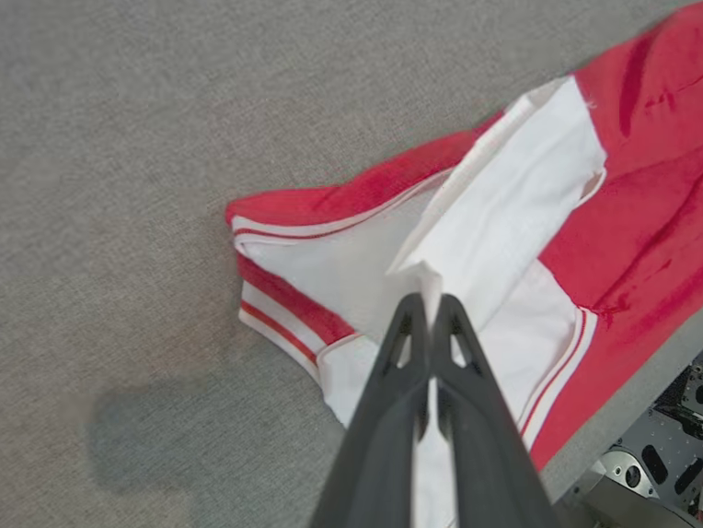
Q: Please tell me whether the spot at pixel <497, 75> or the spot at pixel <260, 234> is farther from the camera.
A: The spot at pixel <497, 75>.
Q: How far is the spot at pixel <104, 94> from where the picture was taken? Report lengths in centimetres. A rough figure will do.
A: 21 centimetres.
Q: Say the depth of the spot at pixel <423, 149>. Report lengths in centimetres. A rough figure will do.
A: 23 centimetres.
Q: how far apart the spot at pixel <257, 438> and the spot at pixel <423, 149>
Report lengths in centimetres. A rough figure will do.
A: 16 centimetres.
